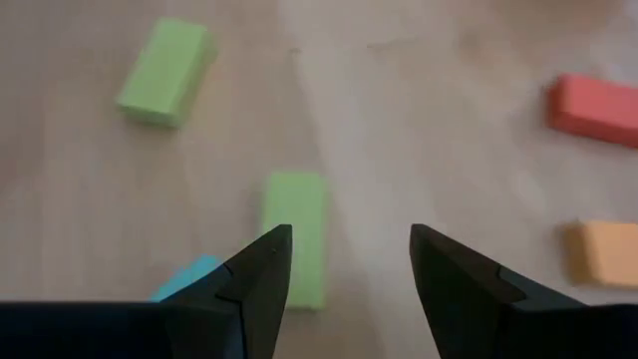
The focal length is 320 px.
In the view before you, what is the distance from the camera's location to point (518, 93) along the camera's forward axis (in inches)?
7.64

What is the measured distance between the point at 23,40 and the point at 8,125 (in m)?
0.058

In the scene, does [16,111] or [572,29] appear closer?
[16,111]

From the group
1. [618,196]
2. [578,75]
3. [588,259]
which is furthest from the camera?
[578,75]

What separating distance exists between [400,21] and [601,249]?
0.168 metres

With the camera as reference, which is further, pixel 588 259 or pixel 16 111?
pixel 16 111

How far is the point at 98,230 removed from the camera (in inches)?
6.07

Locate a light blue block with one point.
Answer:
(184, 279)

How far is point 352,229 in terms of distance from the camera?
0.526 feet

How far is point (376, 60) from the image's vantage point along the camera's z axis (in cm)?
19.8

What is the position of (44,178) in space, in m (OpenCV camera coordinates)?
(-0.140, -0.001, 0.162)

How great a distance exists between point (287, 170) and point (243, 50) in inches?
3.28

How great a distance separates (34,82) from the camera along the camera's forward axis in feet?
0.596

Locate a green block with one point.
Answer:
(295, 234)

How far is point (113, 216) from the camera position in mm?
157

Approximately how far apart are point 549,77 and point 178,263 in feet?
0.780

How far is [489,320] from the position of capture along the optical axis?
0.209 feet

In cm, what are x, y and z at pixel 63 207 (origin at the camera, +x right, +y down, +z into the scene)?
(-12.6, 1.3, 15.7)

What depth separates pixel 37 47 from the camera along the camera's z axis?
0.623 ft
